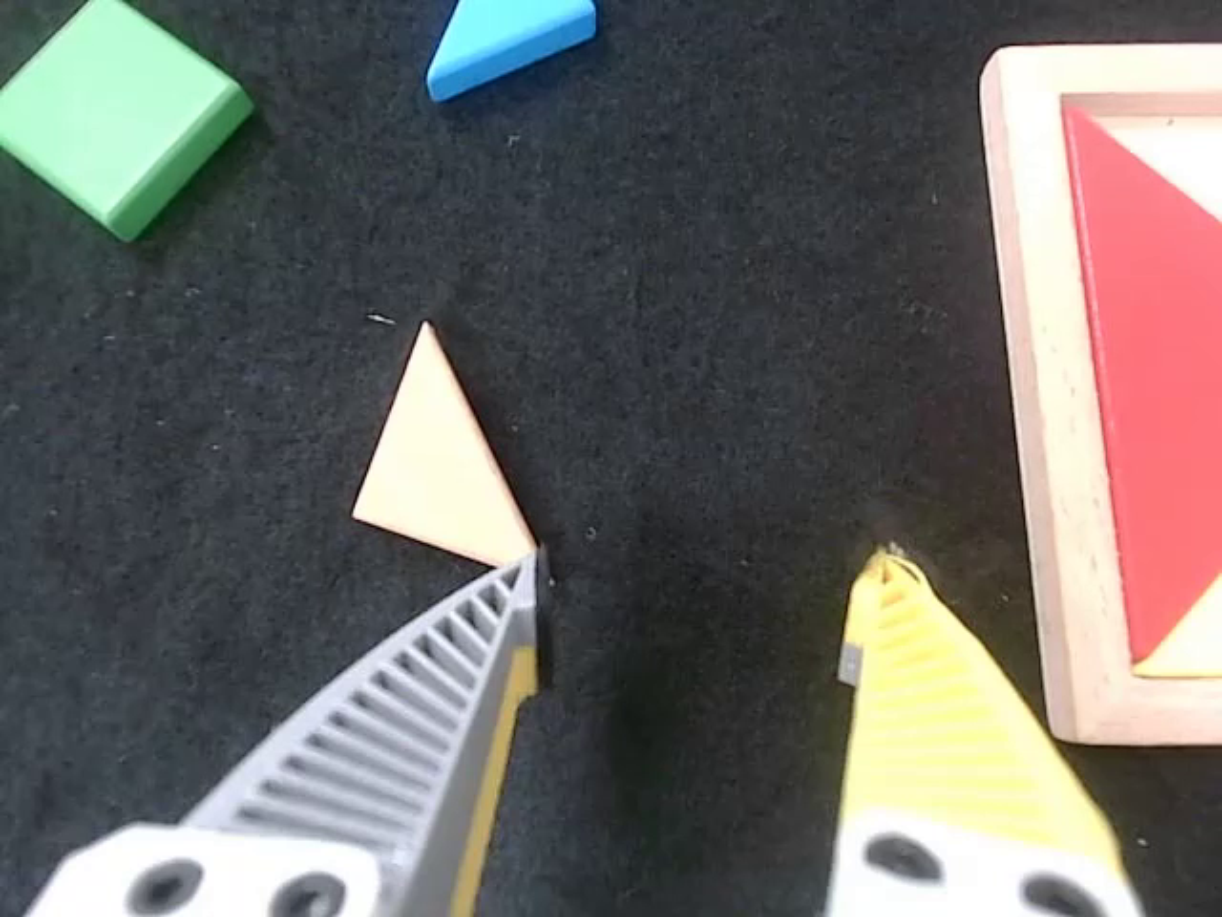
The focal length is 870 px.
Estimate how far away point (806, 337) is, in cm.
15.3
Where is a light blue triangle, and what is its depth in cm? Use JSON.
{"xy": [493, 37], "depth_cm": 16.0}
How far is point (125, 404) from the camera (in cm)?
15.3
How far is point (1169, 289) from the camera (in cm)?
14.6
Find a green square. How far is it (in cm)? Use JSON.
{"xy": [117, 109], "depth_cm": 15.5}
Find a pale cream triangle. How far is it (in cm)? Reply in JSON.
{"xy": [434, 488], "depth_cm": 14.1}
